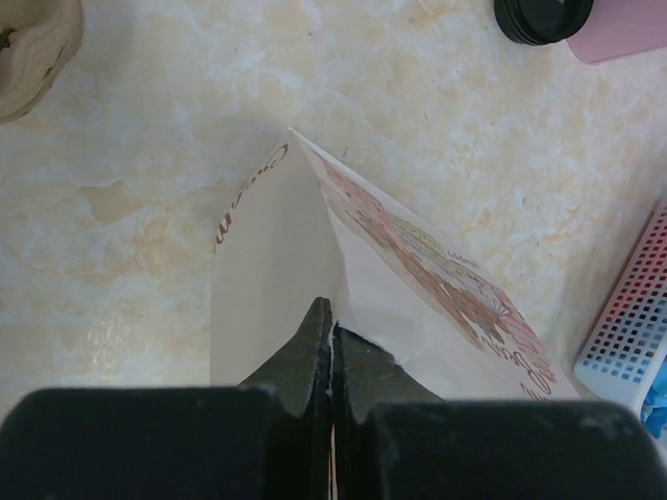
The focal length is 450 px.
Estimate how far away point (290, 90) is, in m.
0.360
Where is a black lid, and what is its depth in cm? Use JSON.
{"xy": [538, 21], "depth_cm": 43.0}
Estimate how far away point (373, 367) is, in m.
0.088
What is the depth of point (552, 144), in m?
0.497
